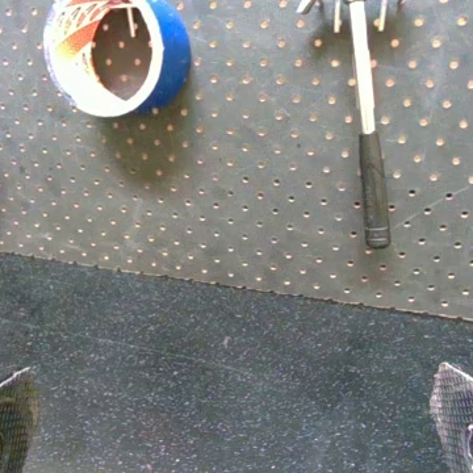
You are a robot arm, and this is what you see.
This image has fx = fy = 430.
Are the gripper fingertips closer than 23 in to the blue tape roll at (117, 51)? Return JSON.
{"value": true}
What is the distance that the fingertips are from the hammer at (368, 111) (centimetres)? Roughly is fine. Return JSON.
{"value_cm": 25}
